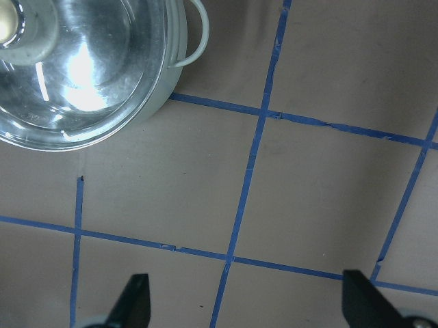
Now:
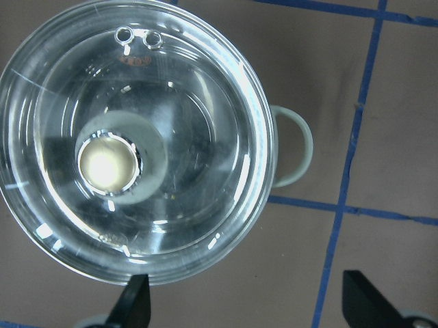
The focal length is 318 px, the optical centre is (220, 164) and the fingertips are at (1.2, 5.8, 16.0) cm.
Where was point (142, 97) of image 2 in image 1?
out of view
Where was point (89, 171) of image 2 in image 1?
out of view
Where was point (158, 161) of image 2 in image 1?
[49, 25]
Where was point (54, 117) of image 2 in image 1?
out of view
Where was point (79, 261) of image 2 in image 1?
out of view
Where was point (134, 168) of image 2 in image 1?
[16, 25]
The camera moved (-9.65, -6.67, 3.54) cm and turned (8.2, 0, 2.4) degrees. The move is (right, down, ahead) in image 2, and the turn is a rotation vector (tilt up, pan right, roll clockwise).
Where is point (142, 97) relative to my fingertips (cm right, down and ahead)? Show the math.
In image 1: out of view, so can't triangulate
Depth ≈ 33.1 cm
Right of the camera = (x − centre x) × depth ÷ focal length = (142 − 220) × 33.1 ÷ 318 = -8.1 cm
Down from the camera = (y − centre y) × depth ÷ focal length = (97 − 164) × 33.1 ÷ 318 = -7.0 cm
Offset = (right, down, depth) − fingertips = (-8.1, -7.0, 33.1) − (1.2, 5.8, 16.0) = (-9.3, -12.8, 17.1) cm
Would the fingertips close on that exact spot? no
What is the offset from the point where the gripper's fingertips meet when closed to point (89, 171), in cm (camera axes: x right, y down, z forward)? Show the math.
In image 1: out of view, so can't triangulate
Depth ≈ 20.9 cm
Right of the camera = (x − centre x) × depth ÷ focal length = (89 − 220) × 20.9 ÷ 318 = -8.6 cm
Down from the camera = (y − centre y) × depth ÷ focal length = (171 − 164) × 20.9 ÷ 318 = 0.5 cm
Offset = (right, down, depth) − fingertips = (-8.6, 0.5, 20.9) − (1.2, 5.8, 16.0) = (-9.8, -5.3, 4.9) cm
Would the fingertips close on that exact spot? no
